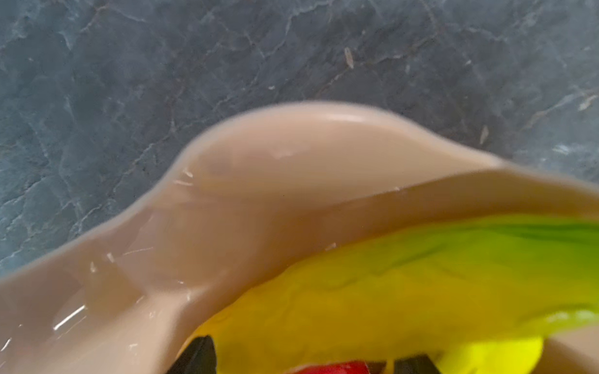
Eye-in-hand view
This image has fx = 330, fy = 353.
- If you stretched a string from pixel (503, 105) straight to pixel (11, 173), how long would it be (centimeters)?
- about 19.2 cm
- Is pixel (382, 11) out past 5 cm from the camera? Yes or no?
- yes
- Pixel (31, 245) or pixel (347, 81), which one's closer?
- pixel (347, 81)
